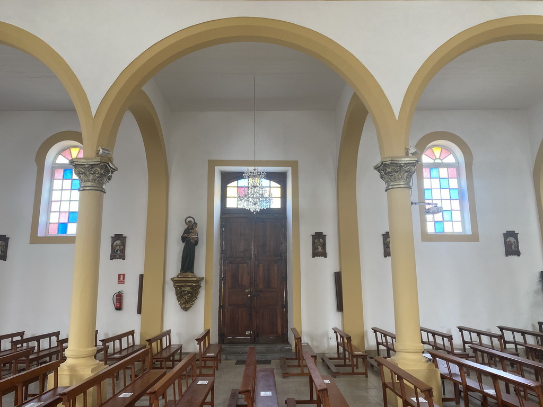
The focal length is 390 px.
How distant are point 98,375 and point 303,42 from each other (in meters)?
4.90

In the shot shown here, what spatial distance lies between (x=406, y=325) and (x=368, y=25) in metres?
4.22

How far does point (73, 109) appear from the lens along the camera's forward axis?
931cm

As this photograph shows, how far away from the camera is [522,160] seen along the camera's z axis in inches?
365

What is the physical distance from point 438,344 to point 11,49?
384 inches

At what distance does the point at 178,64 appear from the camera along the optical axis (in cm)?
747

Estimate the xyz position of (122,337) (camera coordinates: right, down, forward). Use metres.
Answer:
(-2.79, 2.50, 7.23)

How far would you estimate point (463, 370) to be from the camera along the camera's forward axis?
438 cm

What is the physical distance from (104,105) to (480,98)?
807 cm

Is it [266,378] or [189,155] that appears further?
[189,155]

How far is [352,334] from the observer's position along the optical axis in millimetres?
8227

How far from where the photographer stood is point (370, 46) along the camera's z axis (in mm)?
5562

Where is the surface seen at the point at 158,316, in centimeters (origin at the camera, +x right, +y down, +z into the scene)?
(-239, 241, 822)

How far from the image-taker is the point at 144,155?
918cm

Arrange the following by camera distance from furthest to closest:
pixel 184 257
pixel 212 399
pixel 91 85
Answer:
pixel 184 257 > pixel 91 85 > pixel 212 399

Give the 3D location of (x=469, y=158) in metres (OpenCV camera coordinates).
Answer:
(4.76, -1.09, 9.30)

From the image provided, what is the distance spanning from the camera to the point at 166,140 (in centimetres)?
895

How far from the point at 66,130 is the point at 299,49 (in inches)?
254

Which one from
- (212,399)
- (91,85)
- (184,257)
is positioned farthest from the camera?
(184,257)

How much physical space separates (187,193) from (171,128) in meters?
1.68

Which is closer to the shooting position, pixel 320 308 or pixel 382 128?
pixel 382 128

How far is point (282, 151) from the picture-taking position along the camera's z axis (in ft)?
30.3
